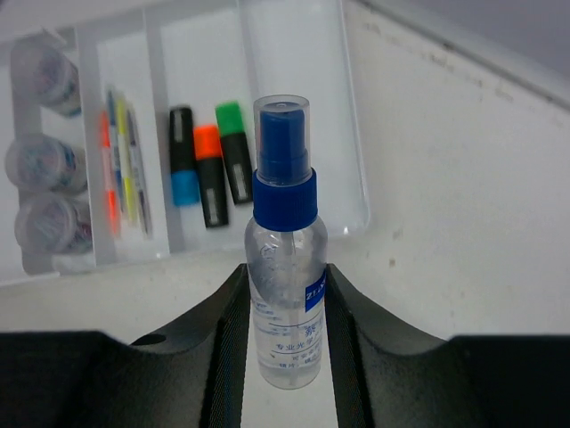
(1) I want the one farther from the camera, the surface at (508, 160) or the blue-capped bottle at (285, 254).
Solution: The surface at (508, 160)
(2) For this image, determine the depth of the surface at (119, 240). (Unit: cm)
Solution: About 37.6 cm
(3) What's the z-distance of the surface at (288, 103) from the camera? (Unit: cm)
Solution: About 11.3 cm
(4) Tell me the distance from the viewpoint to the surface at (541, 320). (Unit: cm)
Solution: About 31.4 cm
